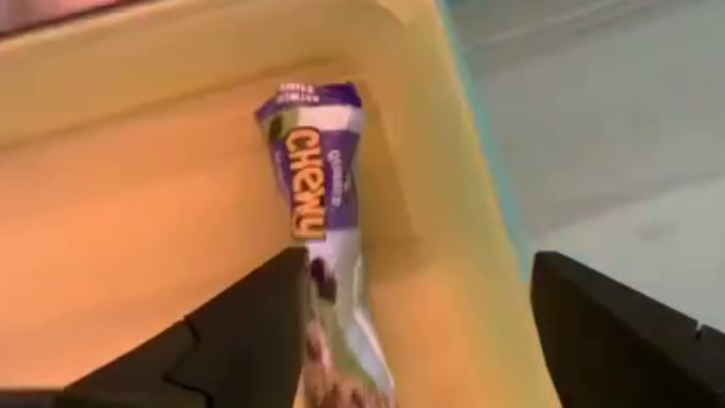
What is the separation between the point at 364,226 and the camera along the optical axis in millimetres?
208

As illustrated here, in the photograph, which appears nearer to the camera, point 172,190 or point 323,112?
point 323,112

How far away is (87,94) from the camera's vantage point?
0.184 meters

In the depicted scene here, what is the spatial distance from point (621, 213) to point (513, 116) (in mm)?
53

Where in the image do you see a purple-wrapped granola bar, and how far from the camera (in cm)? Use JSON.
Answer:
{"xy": [323, 240], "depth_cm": 17.4}

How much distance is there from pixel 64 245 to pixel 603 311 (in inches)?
7.32

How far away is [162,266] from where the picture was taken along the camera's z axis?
206 mm

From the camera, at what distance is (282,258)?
0.100m

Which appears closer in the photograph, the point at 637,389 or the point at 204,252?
the point at 637,389

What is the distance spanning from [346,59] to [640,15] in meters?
0.111

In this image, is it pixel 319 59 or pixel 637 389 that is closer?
pixel 637 389

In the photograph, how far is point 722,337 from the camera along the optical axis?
71 millimetres

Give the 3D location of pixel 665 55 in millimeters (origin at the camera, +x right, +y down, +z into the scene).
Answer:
(112, -55, 206)

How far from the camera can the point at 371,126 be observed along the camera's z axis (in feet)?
0.683

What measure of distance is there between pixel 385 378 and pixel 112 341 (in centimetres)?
9.7

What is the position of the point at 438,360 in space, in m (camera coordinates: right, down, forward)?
(0.028, 0.057, 0.209)

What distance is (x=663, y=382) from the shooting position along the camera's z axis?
0.221 ft

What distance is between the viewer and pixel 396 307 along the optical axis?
208 mm
